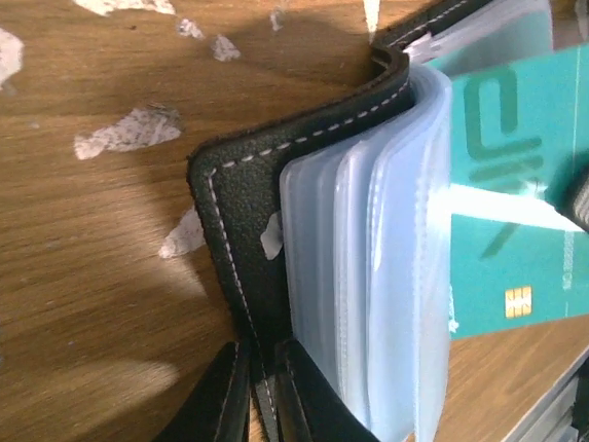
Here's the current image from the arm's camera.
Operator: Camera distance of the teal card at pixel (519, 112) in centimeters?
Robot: 10.4
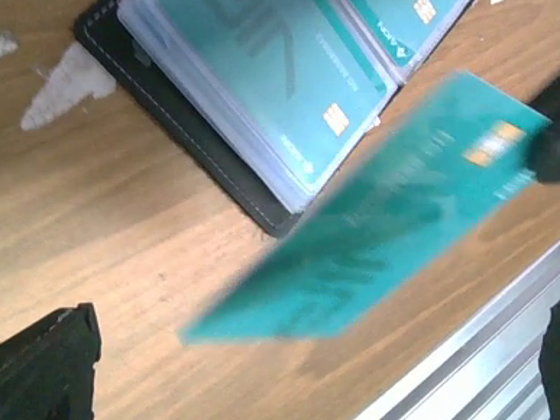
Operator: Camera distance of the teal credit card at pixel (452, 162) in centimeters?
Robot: 11.5
